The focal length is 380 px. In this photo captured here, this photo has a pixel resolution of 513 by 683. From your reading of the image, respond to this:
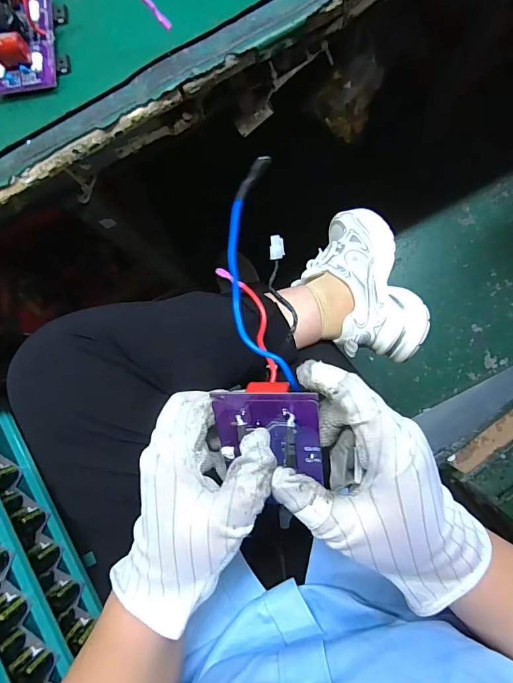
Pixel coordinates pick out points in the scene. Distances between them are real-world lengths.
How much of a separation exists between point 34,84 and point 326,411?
39.1 centimetres

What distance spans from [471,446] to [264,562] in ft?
2.44

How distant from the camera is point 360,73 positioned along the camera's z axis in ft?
3.04

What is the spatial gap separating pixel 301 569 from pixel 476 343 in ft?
2.94

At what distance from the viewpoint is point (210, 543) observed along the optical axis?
20.4cm

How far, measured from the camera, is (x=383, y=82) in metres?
0.98

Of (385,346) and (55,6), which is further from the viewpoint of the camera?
(385,346)

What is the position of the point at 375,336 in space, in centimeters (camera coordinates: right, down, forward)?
(15.5, -0.6, 49.2)

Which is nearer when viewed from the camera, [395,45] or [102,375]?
[102,375]

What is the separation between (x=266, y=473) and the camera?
0.664 ft

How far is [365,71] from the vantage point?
92.7cm

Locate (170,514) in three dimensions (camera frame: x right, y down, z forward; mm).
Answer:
(-47, 95, 207)

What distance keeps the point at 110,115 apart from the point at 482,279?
996mm

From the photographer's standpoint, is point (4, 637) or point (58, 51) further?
point (4, 637)

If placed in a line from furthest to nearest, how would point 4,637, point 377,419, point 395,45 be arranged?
1. point 395,45
2. point 4,637
3. point 377,419

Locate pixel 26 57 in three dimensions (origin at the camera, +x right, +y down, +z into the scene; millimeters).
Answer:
(-205, -254, 337)

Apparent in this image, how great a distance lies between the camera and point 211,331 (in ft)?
1.37

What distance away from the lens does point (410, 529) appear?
0.639ft

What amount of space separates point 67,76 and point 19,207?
136 mm

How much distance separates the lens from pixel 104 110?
34.4 centimetres

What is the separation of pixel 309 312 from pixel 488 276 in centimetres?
78.0

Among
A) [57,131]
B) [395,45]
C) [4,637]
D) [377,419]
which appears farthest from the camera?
[395,45]

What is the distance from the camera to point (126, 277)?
80.7cm
